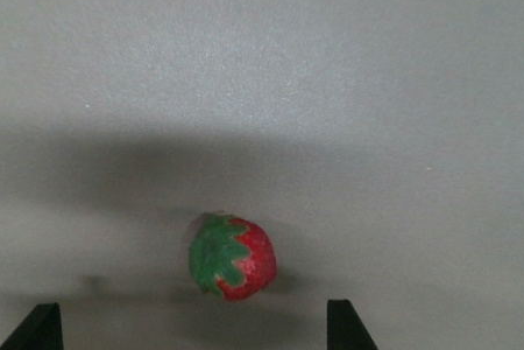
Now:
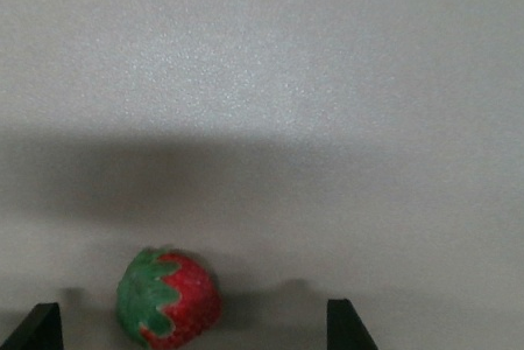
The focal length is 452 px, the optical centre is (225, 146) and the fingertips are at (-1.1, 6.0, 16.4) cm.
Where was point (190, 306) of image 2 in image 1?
[258, 263]
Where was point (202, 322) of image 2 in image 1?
[265, 278]
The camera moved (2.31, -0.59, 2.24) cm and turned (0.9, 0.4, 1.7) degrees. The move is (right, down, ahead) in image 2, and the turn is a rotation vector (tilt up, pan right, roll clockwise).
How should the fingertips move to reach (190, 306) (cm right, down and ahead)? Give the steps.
Match in image 1: (258, 263)
Lens distortion: small
Corrected for the turn = (258, 263) rotated by (-0.9, -0.4, -1.7) degrees = (259, 270)
Parallax in x = 259 - 190 = 69 px
Pixels from centre = 259 - 225 = 34 px
Depth = (focal length * move right - pixels from centre * move ahead) / parallax = (452 * 2.31 - 34 * 2.24) / 69 = (1044.12 - 76.16) / 69 = 967.96 / 69 = 14.0 cm
Right of the camera = (x - centre x) * depth / focal length = (190 - 225) * 14.0 / 452 = -1.1 cm
Down from the camera = (y - centre y) * depth / focal length = (306 - 146) * 14.0 / 452 = 5.0 cm
Offset = (right, down, depth) - fingertips = (-1.1, 5.0, 14.0) - (-1.1, 6.0, 16.4) = (0.0, -1.0, -2.4) cm
Would closing now pinch that exact spot? maybe
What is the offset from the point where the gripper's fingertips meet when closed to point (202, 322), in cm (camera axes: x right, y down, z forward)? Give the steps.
Match in image 1: (265, 278)
Lens distortion: small
Corrected for the turn = (265, 278) rotated by (-0.9, -0.4, -1.7) degrees = (266, 284)
Parallax in x = 266 - 202 = 64 px
Pixels from centre = 266 - 225 = 41 px
Depth = (focal length * move right - pixels from centre * move ahead) / parallax = (452 * 2.31 - 41 * 2.24) / 64 = (1044.12 - 91.84) / 64 = 952.28 / 64 = 14.9 cm
Right of the camera = (x - centre x) * depth / focal length = (202 - 225) * 14.9 / 452 = -0.8 cm
Down from the camera = (y - centre y) * depth / focal length = (322 - 146) * 14.9 / 452 = 5.8 cm
Offset = (right, down, depth) - fingertips = (-0.8, 5.8, 14.9) - (-1.1, 6.0, 16.4) = (0.3, -0.2, -1.5) cm
Would closing now pinch that exact spot? yes
